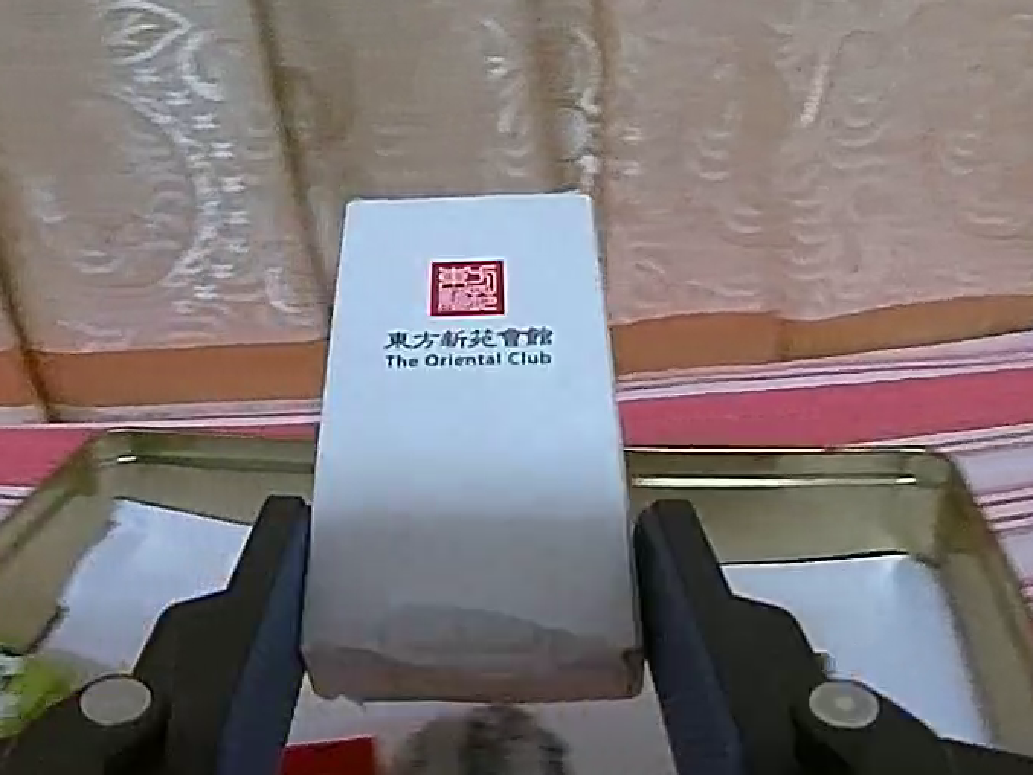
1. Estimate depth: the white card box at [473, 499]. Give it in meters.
roughly 0.115 metres
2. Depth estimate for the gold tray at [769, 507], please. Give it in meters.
roughly 0.278 metres
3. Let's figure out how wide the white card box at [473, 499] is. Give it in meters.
roughly 0.040 metres
